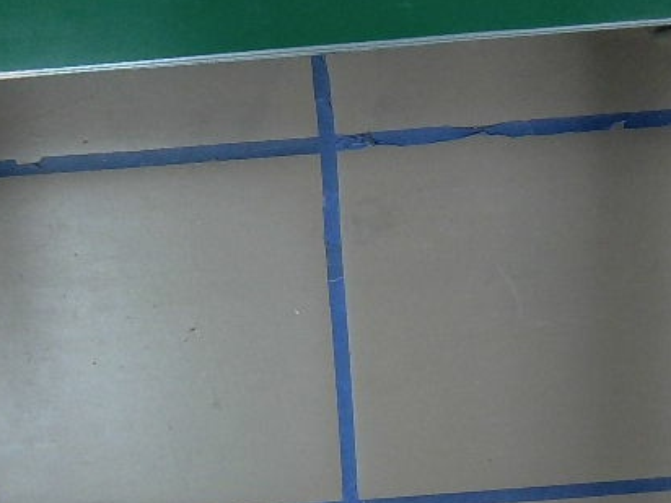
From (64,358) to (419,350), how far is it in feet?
0.755

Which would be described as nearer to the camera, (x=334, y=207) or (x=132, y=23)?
(x=132, y=23)

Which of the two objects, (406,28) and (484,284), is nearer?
(406,28)

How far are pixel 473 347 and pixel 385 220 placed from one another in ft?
0.333

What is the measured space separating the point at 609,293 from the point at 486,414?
112 mm

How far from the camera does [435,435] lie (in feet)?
1.630

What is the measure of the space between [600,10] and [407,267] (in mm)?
184

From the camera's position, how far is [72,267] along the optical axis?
476mm

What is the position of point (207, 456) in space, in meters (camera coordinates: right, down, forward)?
(-0.085, 0.136, 0.496)

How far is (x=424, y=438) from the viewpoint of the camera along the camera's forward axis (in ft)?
1.631

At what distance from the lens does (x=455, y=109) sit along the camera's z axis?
467 mm

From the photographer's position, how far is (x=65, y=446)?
49.3 cm

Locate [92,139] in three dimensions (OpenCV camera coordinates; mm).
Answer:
(-150, -69, 464)

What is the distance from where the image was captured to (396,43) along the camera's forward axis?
391mm

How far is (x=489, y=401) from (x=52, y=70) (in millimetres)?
329

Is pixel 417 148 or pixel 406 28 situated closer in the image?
pixel 406 28

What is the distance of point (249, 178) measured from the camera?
0.470 meters

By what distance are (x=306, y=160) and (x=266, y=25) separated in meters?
0.103

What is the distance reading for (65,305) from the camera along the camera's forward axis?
479 mm

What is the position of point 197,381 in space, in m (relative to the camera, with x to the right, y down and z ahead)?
(-0.090, 0.085, 0.488)

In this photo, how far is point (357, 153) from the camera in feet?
1.539
